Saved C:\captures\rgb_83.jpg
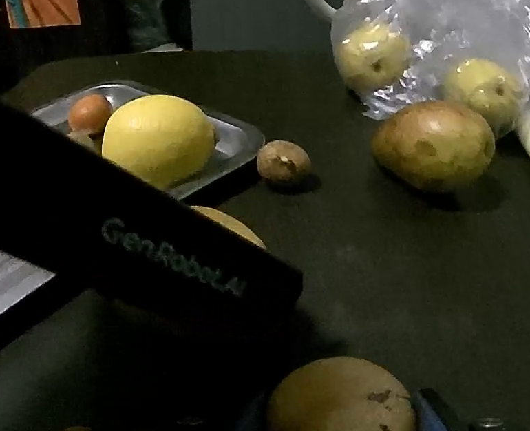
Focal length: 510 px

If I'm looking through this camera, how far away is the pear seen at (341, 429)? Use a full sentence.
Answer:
The pear seen at (341, 429) appears at a camera distance of 11.7 cm.
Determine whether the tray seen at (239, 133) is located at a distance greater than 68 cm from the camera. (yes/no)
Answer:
no
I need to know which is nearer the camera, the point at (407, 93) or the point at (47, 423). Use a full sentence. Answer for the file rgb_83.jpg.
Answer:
Between the point at (407, 93) and the point at (47, 423), the one that comes first in depth is the point at (47, 423).
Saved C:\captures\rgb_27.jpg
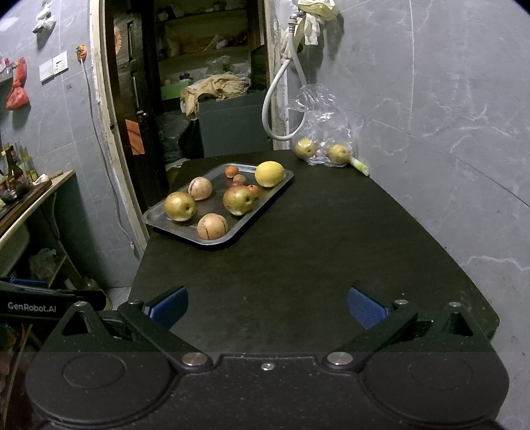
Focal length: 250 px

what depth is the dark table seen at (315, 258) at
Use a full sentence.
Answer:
As far as I can tell, the dark table seen at (315, 258) is 34.1 cm from the camera.
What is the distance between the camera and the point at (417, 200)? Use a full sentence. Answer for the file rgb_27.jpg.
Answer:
The point at (417, 200) is at a depth of 39.8 cm.
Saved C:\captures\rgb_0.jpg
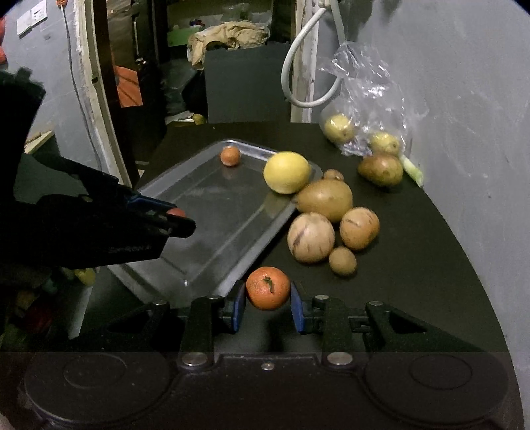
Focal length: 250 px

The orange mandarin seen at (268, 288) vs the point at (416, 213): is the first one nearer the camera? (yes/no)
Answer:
yes
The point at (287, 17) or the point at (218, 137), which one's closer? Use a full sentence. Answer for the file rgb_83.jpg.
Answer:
Weighing the point at (218, 137) against the point at (287, 17) for camera distance, the nearer is the point at (218, 137).
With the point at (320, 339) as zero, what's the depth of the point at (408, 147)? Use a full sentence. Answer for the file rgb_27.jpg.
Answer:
How much farther the point at (408, 147) is than the point at (320, 339) from the camera: 16.2 cm.
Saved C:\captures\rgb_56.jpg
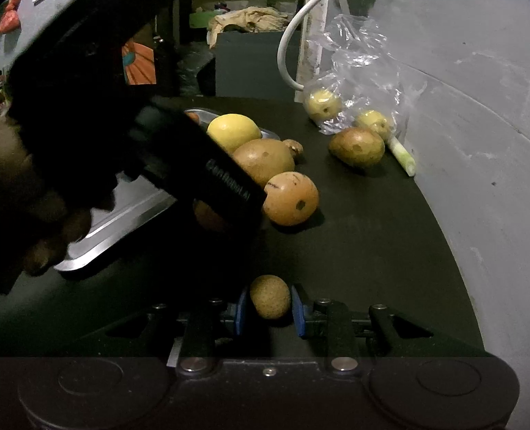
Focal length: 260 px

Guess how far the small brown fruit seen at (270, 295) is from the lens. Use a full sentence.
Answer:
The camera sees the small brown fruit seen at (270, 295) at a depth of 13.6 cm.
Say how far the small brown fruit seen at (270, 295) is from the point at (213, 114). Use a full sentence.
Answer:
The distance from the small brown fruit seen at (270, 295) to the point at (213, 114) is 33.7 cm.
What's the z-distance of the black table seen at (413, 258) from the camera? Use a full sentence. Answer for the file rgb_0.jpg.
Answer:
The range from the camera to the black table seen at (413, 258) is 26.6 cm.
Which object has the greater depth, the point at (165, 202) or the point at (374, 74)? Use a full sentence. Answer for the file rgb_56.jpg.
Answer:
Looking at the point at (165, 202) and the point at (374, 74), the one further back is the point at (374, 74).
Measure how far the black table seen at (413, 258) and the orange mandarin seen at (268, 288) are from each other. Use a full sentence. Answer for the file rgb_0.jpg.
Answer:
Going straight from the black table seen at (413, 258) to the orange mandarin seen at (268, 288) covers 21.9 cm.
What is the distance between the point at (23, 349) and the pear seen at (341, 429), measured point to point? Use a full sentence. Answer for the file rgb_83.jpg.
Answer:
distance from the point at (23, 349) to the pear seen at (341, 429) is roughly 15.5 cm
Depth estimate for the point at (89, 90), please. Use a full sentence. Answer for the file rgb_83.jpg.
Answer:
In camera coordinates, the point at (89, 90) has a depth of 41.2 cm.
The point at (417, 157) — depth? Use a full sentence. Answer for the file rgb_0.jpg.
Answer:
In camera coordinates, the point at (417, 157) has a depth of 38.1 cm.
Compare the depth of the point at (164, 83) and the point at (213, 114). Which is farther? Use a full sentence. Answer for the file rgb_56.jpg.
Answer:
Between the point at (164, 83) and the point at (213, 114), the more distant from the lens is the point at (164, 83).
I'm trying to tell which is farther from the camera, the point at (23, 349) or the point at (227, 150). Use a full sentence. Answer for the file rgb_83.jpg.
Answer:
Of the pair the point at (23, 349) and the point at (227, 150), the one farther out is the point at (227, 150).
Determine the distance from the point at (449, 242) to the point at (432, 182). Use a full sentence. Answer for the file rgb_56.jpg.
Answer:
Measured in 3D, the distance from the point at (449, 242) to the point at (432, 182) is 8.4 cm.
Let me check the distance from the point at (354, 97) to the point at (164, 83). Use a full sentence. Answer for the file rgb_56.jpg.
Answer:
The segment joining the point at (354, 97) and the point at (164, 83) has a length of 149.1 cm.
